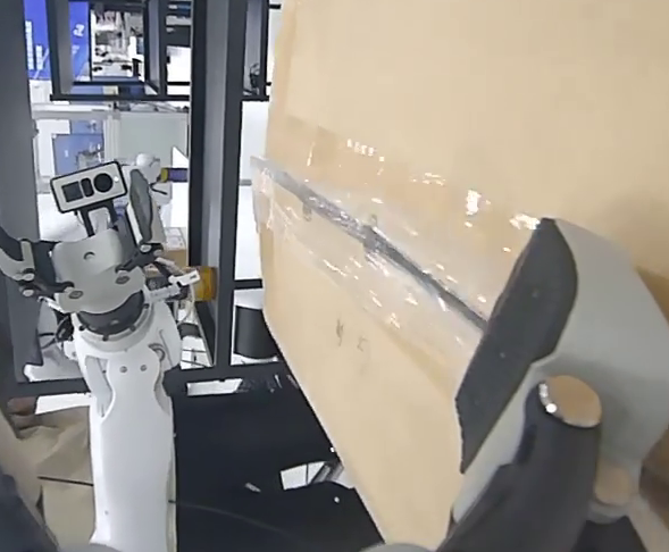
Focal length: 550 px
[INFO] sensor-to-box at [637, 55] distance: 3.9 inches
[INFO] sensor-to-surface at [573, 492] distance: 2.9 inches
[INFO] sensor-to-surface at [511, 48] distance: 5.1 inches
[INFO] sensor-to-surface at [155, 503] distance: 21.2 inches
